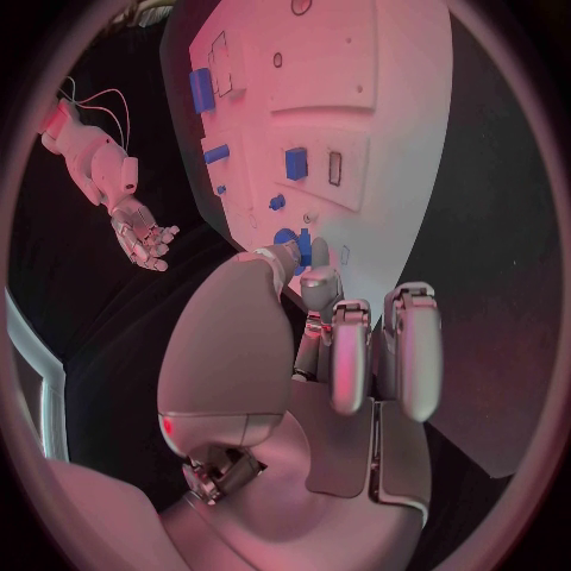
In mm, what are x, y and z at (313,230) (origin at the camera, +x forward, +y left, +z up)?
(199, -31, 56)

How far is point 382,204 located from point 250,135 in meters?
0.17

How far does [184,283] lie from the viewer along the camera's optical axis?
79.5cm

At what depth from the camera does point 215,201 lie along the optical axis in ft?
1.27

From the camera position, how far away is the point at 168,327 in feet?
2.12

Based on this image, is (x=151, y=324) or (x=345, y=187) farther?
(x=151, y=324)

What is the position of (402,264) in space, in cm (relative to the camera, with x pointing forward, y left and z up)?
(13.5, -11.1, 1.7)

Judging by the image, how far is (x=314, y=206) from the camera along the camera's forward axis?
177mm

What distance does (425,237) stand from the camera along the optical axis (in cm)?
10.7

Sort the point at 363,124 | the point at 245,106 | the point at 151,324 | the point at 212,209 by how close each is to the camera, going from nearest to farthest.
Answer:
the point at 363,124 < the point at 245,106 < the point at 212,209 < the point at 151,324

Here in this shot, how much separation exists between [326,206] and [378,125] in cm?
8.7

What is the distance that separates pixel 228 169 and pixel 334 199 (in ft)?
0.63

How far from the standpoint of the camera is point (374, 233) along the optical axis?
0.14 metres

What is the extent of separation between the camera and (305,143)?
0.13 m

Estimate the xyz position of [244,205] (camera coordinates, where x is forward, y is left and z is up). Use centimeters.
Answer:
(25.9, 7.5, 11.1)

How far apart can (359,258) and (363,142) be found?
9.8 centimetres

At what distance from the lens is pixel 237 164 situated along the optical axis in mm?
215

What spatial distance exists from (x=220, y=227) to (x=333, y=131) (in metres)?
0.42

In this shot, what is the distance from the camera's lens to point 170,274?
2.792 ft

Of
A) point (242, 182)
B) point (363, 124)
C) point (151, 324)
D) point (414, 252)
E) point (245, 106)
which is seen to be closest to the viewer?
point (363, 124)

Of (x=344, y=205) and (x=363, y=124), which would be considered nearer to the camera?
(x=363, y=124)

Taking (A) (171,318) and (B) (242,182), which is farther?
(A) (171,318)
